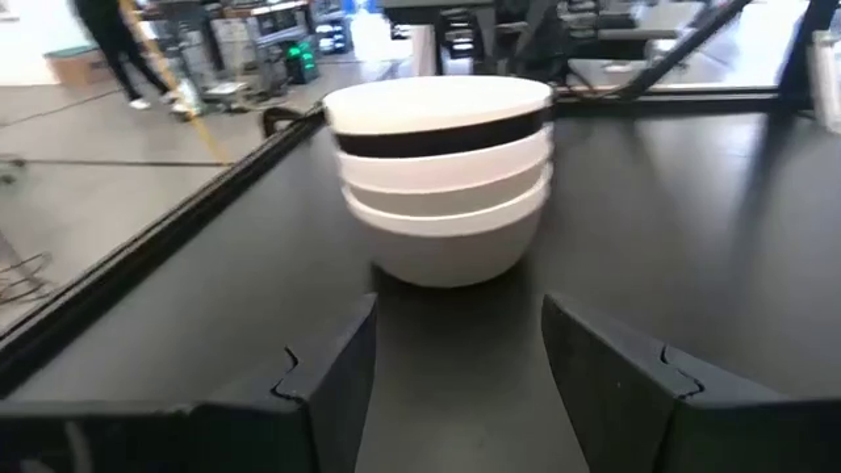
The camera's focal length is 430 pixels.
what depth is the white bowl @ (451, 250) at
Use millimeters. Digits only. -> 287
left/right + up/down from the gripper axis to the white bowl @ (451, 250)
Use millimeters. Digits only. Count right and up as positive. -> 8, -49
